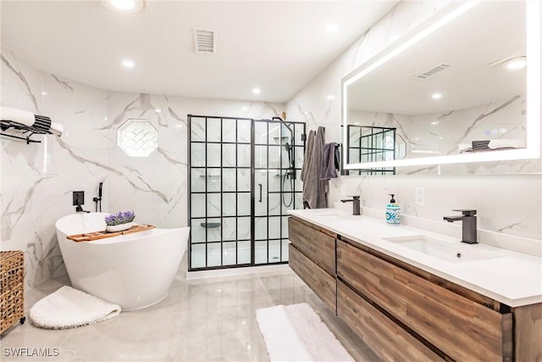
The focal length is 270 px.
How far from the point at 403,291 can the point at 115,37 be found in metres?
2.92

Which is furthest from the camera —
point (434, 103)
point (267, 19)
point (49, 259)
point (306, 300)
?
point (49, 259)

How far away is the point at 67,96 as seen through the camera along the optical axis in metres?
3.42

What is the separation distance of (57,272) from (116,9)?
10.2 ft

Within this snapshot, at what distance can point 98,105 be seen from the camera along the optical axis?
3.88 m

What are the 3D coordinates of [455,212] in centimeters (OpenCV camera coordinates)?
(107, 18, 156)

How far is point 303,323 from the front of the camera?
2.16 meters

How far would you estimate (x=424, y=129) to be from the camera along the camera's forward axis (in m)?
1.76

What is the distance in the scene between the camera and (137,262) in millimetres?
2336

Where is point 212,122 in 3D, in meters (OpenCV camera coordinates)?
(-0.75, -0.74, 3.39)

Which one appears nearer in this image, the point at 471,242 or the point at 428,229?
the point at 471,242

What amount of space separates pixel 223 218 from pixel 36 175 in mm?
2094

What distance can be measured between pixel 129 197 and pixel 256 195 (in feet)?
6.73

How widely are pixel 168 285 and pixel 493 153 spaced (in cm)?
275

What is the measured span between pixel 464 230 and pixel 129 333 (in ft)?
7.90

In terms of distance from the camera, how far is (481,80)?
1407 millimetres

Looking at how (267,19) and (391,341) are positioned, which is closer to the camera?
(391,341)

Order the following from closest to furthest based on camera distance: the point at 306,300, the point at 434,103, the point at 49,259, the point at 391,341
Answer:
1. the point at 391,341
2. the point at 434,103
3. the point at 306,300
4. the point at 49,259

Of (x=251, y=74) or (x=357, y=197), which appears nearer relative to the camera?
(x=357, y=197)

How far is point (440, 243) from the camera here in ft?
4.77

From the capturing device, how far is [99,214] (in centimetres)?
337

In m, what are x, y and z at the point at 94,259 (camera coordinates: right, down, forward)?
(-1.54, 0.69, 2.33)

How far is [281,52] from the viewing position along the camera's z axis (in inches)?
105
